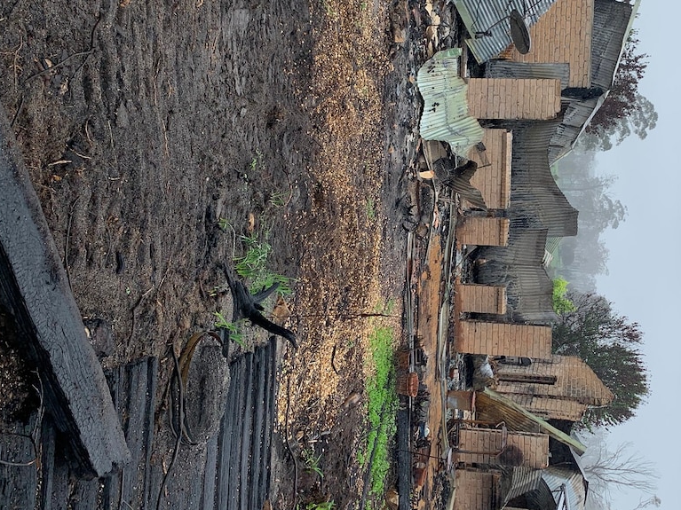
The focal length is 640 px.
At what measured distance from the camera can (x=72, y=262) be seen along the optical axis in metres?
2.82

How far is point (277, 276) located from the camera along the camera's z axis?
15.6 ft

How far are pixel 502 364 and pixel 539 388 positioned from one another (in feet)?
2.59

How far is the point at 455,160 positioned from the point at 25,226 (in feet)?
21.5

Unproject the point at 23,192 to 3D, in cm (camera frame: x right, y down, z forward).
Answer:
(-120, -24, 243)

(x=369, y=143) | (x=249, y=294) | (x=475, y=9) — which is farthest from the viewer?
(x=475, y=9)

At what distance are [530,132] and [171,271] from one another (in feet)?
21.6

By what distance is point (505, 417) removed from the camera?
9.23 m

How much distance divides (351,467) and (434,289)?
2.93 meters

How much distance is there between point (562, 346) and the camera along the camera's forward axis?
45.4ft

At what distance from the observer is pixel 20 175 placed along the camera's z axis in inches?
95.4

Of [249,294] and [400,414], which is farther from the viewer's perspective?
[400,414]

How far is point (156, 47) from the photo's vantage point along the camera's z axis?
3.48 meters

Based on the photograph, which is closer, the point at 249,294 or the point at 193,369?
the point at 193,369

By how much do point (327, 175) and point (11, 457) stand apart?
3.87m

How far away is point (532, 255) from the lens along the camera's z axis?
9.16 meters

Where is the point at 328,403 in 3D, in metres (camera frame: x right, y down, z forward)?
(-0.11, 1.34, 5.74)

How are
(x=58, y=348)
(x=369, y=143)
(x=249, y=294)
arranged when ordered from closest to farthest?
(x=58, y=348), (x=249, y=294), (x=369, y=143)

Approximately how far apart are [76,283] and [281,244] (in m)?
2.26

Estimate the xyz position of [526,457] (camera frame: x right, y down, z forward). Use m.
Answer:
(2.45, 2.67, 8.38)

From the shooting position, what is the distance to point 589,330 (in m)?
13.9

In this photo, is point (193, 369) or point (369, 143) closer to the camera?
point (193, 369)

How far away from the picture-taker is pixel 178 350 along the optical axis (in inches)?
142
